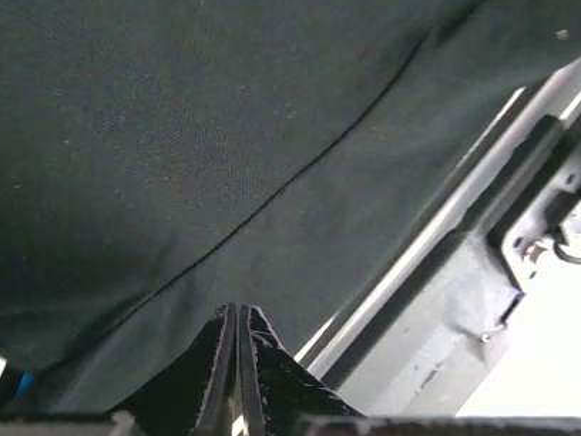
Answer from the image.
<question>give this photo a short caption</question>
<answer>dark fabric beside a metal frame</answer>
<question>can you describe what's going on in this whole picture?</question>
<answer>a close-up view shows a dark, seamed fabric surface with little pale specks on it, filling most of the frame. a shiny grey edge runs diagonally along the right, with some hardware and a bright white area beyond it. dark gripper fingers poke in from the bottom.</answer>
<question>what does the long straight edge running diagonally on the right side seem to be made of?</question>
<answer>it looks like it's made of metal.</answer>
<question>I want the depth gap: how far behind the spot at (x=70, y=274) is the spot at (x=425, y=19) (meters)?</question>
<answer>Roughly 0.04 metres</answer>
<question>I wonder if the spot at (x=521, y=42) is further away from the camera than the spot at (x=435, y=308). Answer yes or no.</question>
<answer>No</answer>
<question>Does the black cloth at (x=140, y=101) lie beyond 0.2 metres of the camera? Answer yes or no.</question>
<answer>No</answer>
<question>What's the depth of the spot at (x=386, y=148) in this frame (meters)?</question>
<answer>Roughly 0.20 metres</answer>
